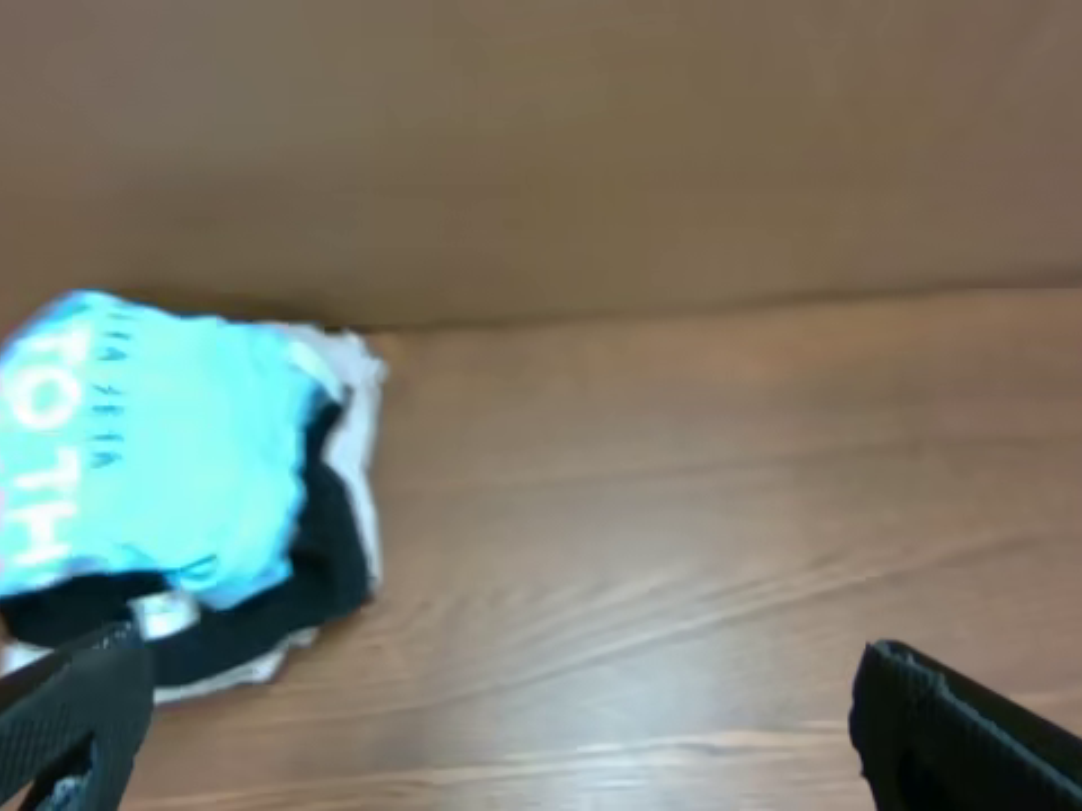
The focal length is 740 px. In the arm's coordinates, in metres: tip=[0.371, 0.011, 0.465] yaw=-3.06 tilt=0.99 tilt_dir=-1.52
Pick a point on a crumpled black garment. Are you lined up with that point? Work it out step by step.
Crumpled black garment: pixel (325, 562)
Spot straight below the gripper: (474, 805)
Error right in the picture ≈ -0.100 m
Error up in the picture ≈ 0.133 m
Picture right, in the arm's axes = (cos(yaw), sin(yaw)) = (cos(-3.06), sin(-3.06)) = (-0.997, -0.082)
Picture up, in the arm's axes = (-sin(yaw), cos(yaw)) = (0.082, -0.997)
Move = error right × picture right + error up × picture up = -0.100 × (-0.997, -0.082) + 0.133 × (0.082, -0.997) = (0.111, -0.124) m
New position = tip + move = (0.371, 0.011) + (0.111, -0.124) = (0.482, -0.113) m
Length of the move = √(0.111² + (-0.124)²) = 0.166 m
Lined up (within 0.02 m)? 0.166 ≥ 0.02, so no
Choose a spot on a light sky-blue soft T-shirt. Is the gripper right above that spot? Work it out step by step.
Light sky-blue soft T-shirt: pixel (145, 451)
Spot straight below the gripper: (474, 805)
Error right in the picture ≈ -0.193 m
Error up in the picture ≈ 0.168 m
Picture right, in the arm's axes = (cos(yaw), sin(yaw)) = (cos(-3.06), sin(-3.06)) = (-0.997, -0.082)
Picture up, in the arm's axes = (-sin(yaw), cos(yaw)) = (0.082, -0.997)
Move = error right × picture right + error up × picture up = -0.193 × (-0.997, -0.082) + 0.168 × (0.082, -0.997) = (0.206, -0.152) m
New position = tip + move = (0.371, 0.011) + (0.206, -0.152) = (0.577, -0.141) m
Length of the move = √(0.206² + (-0.152)²) = 0.256 m
Lined up (within 0.02 m)? 0.256 ≥ 0.02, so no
